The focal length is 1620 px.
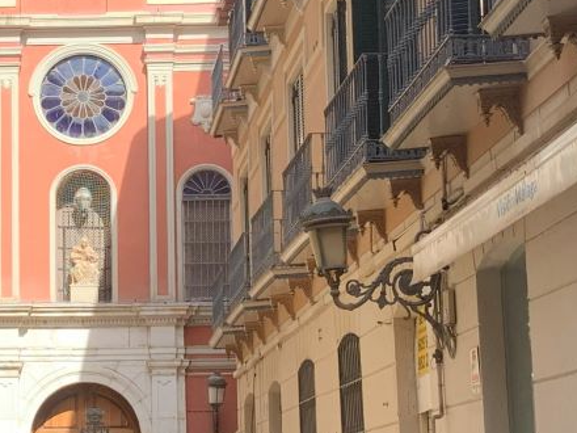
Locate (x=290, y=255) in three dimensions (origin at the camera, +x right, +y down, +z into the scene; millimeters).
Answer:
(19, 422, 17717)

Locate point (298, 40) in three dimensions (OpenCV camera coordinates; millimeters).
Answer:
(116, -2129, 19600)

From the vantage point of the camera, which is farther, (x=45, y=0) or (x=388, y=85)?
(x=45, y=0)

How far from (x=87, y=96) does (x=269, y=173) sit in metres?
14.1

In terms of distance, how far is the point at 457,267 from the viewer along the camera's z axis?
40.0 feet

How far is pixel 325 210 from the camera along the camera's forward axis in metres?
11.6

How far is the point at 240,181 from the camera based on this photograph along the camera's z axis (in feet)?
86.3

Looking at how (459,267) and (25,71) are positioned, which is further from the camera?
(25,71)

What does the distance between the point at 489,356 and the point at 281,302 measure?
9.53 m

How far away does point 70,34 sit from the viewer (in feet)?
119

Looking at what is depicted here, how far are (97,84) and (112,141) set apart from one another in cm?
138

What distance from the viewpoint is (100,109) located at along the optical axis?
119 ft

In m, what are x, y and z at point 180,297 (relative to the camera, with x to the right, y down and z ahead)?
(-2.36, 1.76, 35.22)

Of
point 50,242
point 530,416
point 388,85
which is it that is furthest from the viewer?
point 50,242

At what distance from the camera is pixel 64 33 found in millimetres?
36211

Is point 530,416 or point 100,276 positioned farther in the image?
point 100,276

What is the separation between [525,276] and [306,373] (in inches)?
327

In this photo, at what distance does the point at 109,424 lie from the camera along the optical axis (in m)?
34.8

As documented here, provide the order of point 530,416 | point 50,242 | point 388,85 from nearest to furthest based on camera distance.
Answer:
point 530,416 < point 388,85 < point 50,242

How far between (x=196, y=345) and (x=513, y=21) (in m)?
26.2

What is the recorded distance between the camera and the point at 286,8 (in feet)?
65.0

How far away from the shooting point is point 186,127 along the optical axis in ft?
119

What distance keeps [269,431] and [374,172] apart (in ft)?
35.6
